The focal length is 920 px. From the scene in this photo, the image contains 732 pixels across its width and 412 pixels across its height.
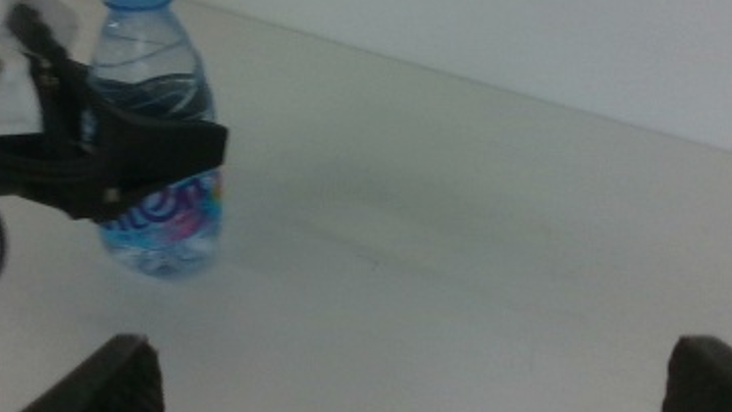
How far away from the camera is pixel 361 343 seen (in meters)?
0.475

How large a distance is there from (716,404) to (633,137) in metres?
0.544

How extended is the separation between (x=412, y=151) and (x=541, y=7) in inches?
5.27

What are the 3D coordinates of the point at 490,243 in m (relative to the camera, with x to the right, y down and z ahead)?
(0.072, 0.022, 0.536)

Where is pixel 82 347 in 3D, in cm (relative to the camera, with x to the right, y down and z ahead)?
(-14.2, 7.1, 46.9)

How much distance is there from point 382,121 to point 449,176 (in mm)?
75

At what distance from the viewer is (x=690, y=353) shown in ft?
0.364

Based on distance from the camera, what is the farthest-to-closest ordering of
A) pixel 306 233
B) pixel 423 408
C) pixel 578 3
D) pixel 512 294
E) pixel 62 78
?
pixel 578 3 > pixel 306 233 > pixel 512 294 > pixel 423 408 > pixel 62 78

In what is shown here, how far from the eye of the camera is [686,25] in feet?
1.899

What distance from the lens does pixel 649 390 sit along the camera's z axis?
45.6 cm

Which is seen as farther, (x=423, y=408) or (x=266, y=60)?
(x=266, y=60)

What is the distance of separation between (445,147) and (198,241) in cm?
19.0

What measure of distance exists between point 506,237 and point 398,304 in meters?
0.086

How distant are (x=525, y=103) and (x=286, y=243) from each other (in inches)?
8.76

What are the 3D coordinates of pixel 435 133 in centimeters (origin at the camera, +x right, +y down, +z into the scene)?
(4.7, -4.9, 62.1)

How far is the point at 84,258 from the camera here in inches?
20.43

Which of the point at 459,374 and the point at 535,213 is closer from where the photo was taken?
the point at 459,374

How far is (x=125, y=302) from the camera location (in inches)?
19.43

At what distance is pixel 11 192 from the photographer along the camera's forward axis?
0.389 m

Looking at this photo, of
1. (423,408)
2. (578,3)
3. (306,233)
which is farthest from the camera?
(578,3)

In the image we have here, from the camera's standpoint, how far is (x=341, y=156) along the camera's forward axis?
60.0 cm

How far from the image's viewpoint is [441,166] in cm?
59.3

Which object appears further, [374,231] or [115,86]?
[374,231]
